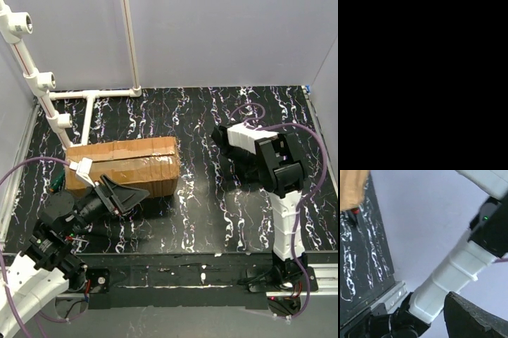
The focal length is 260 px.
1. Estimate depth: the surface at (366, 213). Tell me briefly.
698mm or so.
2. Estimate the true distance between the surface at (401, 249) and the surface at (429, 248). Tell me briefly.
Around 89mm.
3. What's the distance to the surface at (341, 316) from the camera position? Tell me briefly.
About 498mm from the camera.
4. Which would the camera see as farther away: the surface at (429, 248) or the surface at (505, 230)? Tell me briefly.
Farther: the surface at (429, 248)
